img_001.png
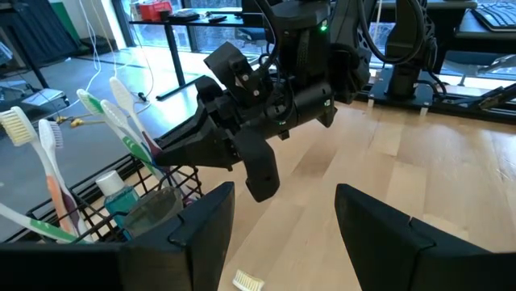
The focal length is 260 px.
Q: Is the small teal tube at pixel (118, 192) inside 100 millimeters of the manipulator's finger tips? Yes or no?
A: No
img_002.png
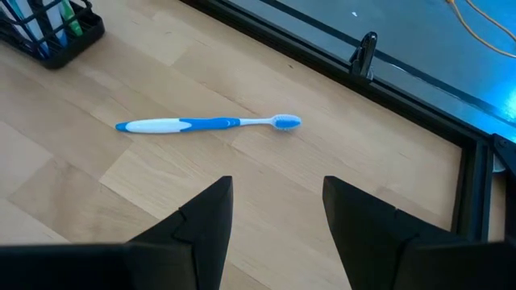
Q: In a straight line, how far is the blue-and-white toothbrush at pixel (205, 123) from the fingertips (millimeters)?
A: About 166 millimeters
